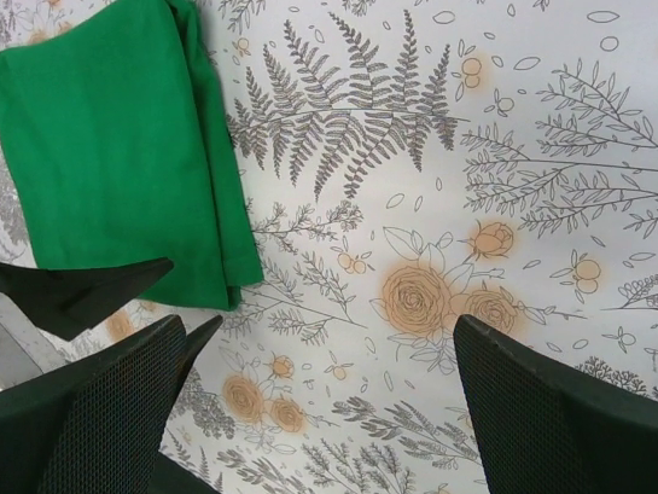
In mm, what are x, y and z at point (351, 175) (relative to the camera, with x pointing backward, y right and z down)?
(-272, 13, -40)

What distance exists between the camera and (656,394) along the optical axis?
217mm

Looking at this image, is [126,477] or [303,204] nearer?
[126,477]

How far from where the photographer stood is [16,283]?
20.8 centimetres

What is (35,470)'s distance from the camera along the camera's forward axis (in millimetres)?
71

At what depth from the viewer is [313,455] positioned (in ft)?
1.106

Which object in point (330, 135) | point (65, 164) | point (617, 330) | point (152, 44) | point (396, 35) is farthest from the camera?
point (65, 164)

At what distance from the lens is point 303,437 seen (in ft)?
1.109

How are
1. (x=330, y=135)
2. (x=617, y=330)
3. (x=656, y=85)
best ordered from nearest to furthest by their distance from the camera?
1. (x=656, y=85)
2. (x=617, y=330)
3. (x=330, y=135)

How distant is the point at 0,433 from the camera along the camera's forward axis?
0.064 meters

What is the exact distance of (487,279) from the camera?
24.6 centimetres

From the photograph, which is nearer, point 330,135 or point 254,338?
point 330,135

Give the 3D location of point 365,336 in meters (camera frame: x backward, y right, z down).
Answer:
(-0.291, 0.022, 0.055)

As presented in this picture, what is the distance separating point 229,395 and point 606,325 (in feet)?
0.879

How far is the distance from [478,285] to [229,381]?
212 mm

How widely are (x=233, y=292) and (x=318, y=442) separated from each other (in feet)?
0.402

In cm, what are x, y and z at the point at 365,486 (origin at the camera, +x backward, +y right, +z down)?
(-31.9, 2.5, 16.4)

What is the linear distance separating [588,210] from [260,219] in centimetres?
19.0

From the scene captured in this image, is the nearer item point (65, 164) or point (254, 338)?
point (254, 338)

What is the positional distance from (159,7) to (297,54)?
0.088 metres

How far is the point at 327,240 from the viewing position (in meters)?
0.290

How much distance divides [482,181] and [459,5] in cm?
8.3

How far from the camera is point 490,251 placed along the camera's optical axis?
0.242 meters
